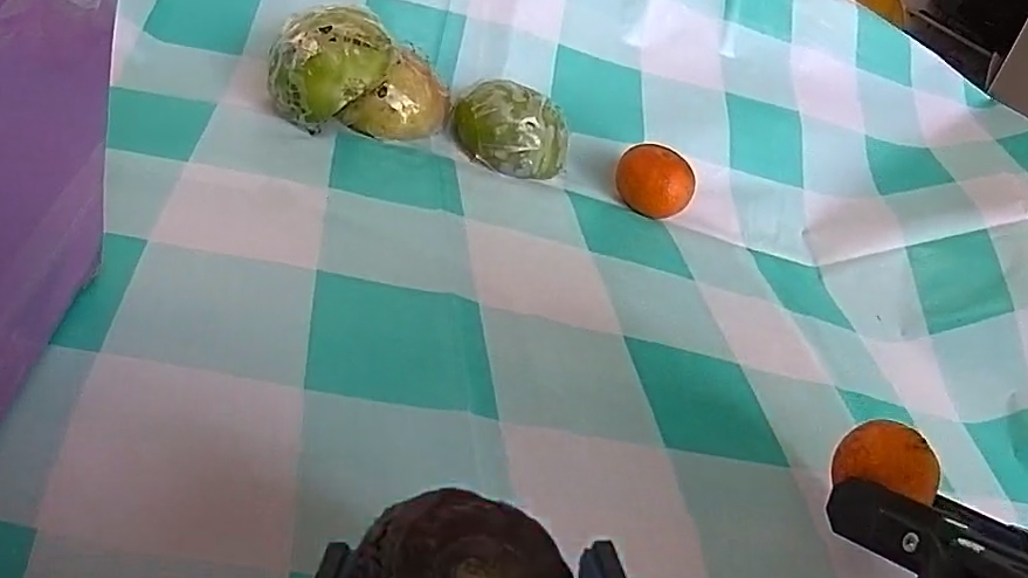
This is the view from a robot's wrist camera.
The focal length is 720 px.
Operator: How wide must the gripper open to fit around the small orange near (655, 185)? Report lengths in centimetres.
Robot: My estimate is 4.1 cm.
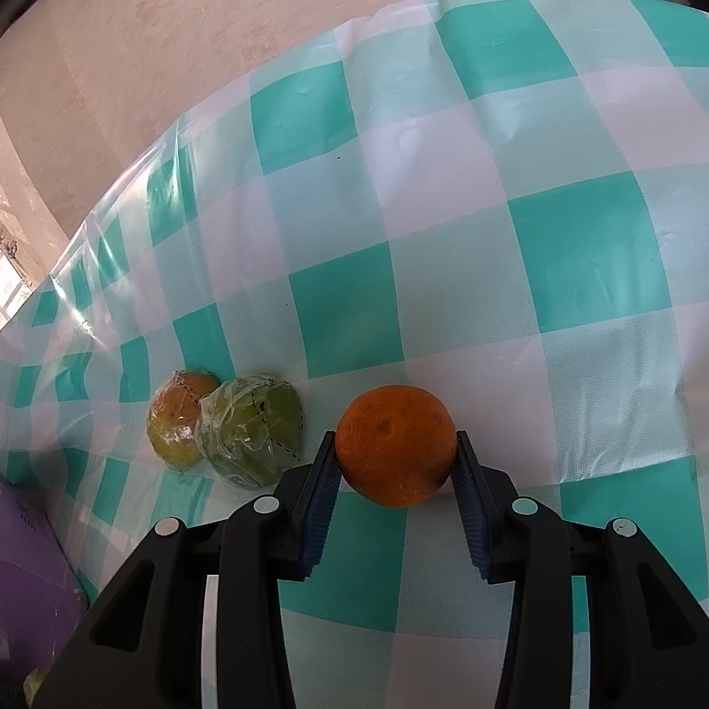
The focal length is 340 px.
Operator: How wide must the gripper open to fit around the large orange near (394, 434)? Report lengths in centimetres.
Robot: My estimate is 3.9 cm.
